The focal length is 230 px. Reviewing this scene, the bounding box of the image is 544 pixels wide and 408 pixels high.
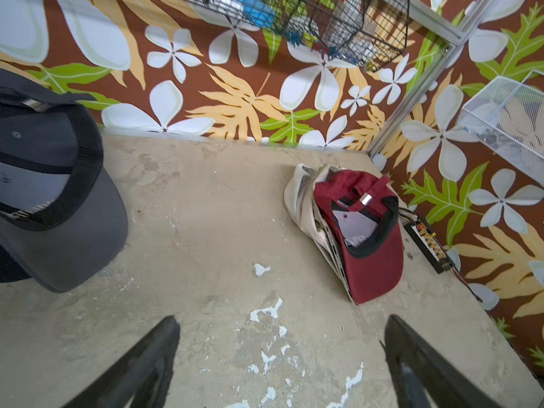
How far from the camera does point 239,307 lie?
0.358m

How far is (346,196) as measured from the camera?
0.493 m

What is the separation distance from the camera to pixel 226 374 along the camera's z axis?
0.303 metres

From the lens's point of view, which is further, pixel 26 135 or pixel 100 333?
pixel 26 135

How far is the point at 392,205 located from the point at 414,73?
1.554ft

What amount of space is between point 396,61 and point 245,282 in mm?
680

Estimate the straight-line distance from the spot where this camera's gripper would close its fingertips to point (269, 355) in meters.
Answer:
0.282

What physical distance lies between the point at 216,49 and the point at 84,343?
49.0 centimetres

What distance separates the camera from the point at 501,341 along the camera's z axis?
19.76 inches

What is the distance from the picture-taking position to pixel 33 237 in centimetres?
26.7

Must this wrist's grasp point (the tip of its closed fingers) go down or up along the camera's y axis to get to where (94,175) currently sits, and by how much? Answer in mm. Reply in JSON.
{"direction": "up", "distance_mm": 87}

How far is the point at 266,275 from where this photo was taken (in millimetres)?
405

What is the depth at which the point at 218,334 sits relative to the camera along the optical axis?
0.327m

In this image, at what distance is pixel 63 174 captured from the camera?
0.347 m

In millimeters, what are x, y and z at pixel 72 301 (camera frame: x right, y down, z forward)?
(-245, 113, 298)

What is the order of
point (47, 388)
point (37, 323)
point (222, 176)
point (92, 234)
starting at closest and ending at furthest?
1. point (47, 388)
2. point (37, 323)
3. point (92, 234)
4. point (222, 176)

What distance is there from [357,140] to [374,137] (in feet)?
0.253

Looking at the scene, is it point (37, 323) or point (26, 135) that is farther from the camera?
point (26, 135)

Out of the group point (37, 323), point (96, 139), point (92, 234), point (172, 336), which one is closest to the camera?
point (172, 336)

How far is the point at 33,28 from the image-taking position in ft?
1.203

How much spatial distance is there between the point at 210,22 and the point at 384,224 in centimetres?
49.7

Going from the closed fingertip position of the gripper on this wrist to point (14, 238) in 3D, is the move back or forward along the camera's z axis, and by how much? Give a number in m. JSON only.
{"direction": "forward", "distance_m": 0.142}

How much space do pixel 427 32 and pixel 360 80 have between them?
19.8 cm

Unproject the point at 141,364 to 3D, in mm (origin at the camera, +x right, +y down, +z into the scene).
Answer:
(-40, 47, 74)

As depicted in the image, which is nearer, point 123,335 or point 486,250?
point 123,335

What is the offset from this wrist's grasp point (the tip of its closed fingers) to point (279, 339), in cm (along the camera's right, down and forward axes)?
(0.8, 14.4, 25.3)

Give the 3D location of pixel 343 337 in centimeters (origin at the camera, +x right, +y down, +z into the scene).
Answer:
(12.2, 21.1, 38.3)
